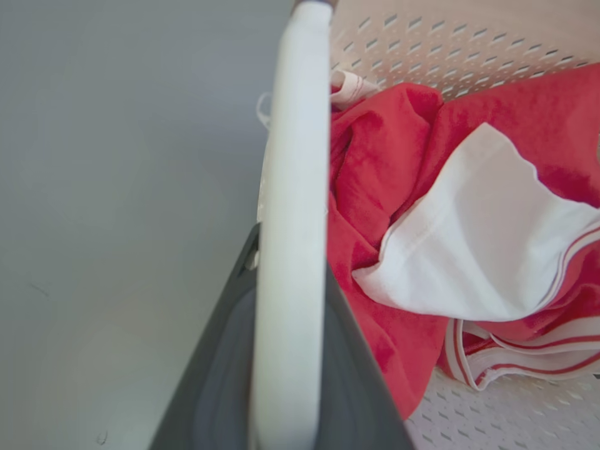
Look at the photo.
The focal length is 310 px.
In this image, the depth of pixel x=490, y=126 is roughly 0.123 m.
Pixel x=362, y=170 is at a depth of 0.120 m.
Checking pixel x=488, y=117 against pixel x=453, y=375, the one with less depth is pixel x=488, y=117.
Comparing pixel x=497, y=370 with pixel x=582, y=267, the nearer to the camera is pixel x=582, y=267.
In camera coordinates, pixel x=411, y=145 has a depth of 0.126 m.
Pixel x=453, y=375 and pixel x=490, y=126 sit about 0.134 m from each other.
